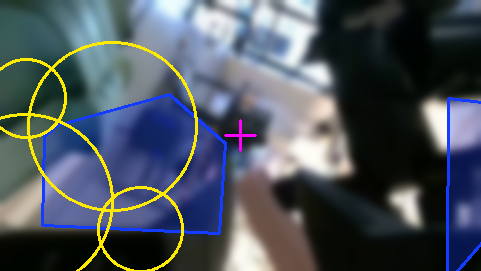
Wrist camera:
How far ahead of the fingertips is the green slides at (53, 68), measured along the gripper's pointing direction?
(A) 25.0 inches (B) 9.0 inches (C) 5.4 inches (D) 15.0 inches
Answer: C
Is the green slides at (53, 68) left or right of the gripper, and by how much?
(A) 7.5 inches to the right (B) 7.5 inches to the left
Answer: B
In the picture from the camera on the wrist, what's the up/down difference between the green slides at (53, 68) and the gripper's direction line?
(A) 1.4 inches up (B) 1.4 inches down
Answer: A
